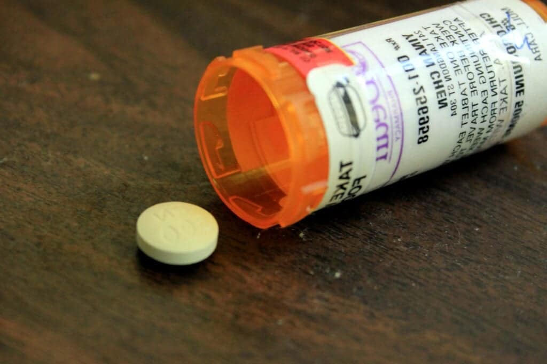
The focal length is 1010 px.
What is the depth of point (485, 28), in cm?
16.1
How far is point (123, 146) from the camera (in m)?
0.170
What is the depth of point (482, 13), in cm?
16.5
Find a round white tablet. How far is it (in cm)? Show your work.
Pixel: (177, 232)
Opposite edges: (137, 229), (218, 236)
Apparent size = √((218 - 137)² + (236 - 229)²) = 81 px
Real size ≈ 1.2 cm
Depth = focal length × real size / apparent size = 1010 × 1.2 / 81 = 15.0 cm
